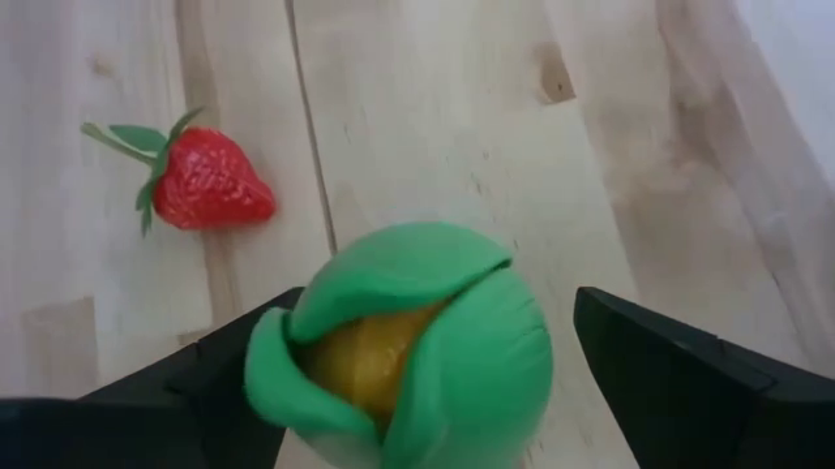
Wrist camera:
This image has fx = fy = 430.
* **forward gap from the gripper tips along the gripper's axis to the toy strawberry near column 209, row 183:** 21 mm
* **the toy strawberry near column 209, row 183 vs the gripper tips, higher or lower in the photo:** higher
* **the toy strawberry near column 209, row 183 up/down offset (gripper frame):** 27 mm up
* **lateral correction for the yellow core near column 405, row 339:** left
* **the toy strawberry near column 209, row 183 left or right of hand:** left
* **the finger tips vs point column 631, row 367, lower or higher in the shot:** higher
